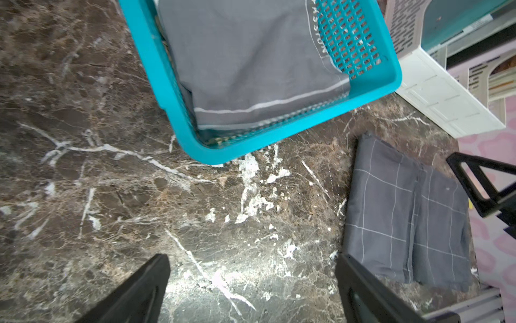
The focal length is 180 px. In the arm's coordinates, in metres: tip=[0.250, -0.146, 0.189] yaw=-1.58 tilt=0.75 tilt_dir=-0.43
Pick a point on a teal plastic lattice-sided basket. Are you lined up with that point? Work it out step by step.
Teal plastic lattice-sided basket: at (355, 37)
Spot straight below the gripper: (209, 223)
Error right in the image ≈ 0.209 m
Error up in the image ≈ 0.273 m
Image right, in the arm's axes = (cos(yaw), sin(yaw)) = (cos(-1.58), sin(-1.58)) = (-0.009, -1.000)
Image up, in the arm's axes = (-sin(yaw), cos(yaw)) = (1.000, -0.009)
Move = error right × image right + error up × image up = 0.209 × (-0.009, -1.000) + 0.273 × (1.000, -0.009) = (0.271, -0.211) m
Target = tip + move = (0.250, -0.146) + (0.271, -0.211) = (0.521, -0.357) m
Distance to move = √(0.271² + (-0.211)²) = 0.343 m
Lined up (within 0.02 m)? 0.343 ≥ 0.02, so no
